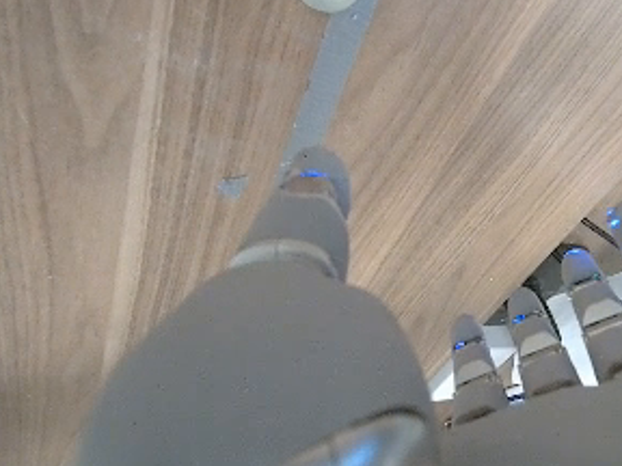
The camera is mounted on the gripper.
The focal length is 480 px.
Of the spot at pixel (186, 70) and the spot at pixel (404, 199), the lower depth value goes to the spot at pixel (186, 70).
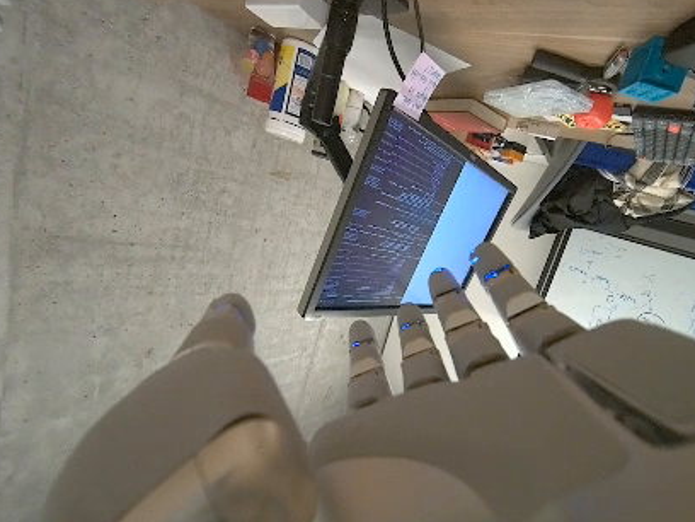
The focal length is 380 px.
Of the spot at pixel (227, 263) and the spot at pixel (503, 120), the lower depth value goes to the spot at pixel (503, 120).
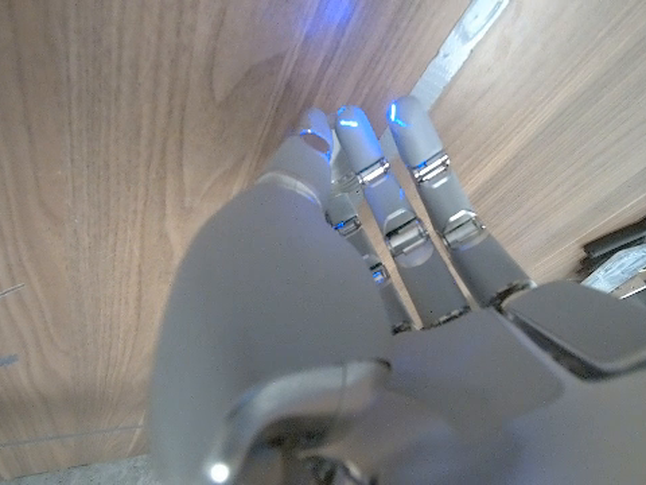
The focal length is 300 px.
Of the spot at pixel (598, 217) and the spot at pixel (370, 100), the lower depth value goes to the spot at pixel (370, 100).
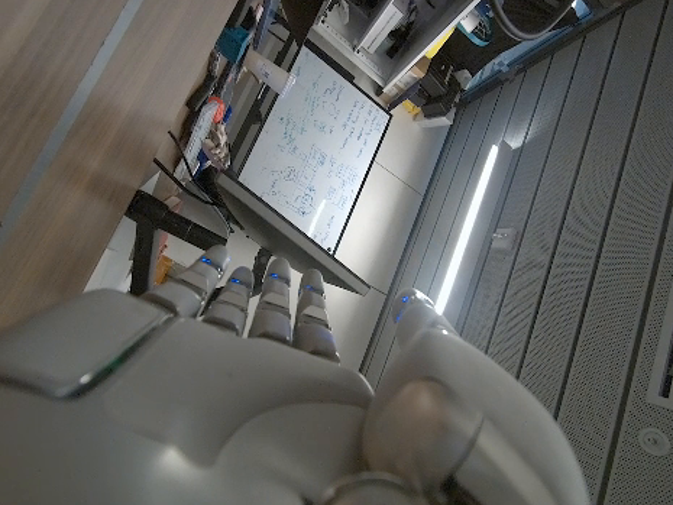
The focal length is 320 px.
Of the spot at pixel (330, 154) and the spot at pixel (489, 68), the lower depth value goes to the spot at pixel (330, 154).
